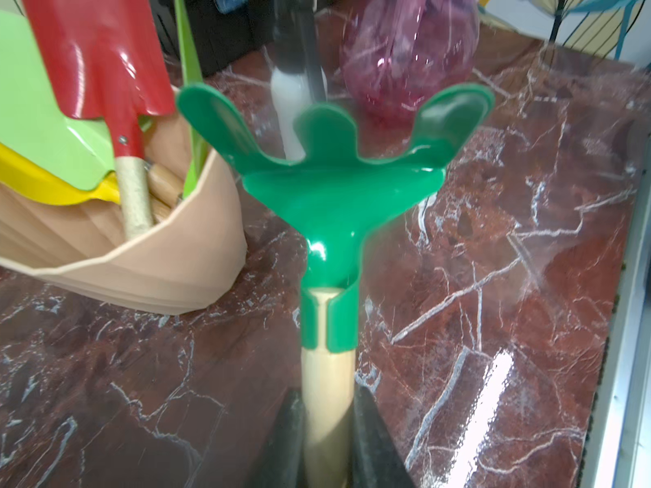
Out of the point at (430, 328) and the point at (538, 224), the one further from the camera is the point at (538, 224).
The distance from the point at (483, 354) to the point at (167, 321) is 26.7 cm.
The point at (620, 252) appears at a camera distance of 25.8 cm.
The estimated depth of the point at (158, 201) from the camera is 20.9 cm.
Out of the point at (167, 321) and the point at (456, 424), the one further from the camera is the point at (167, 321).
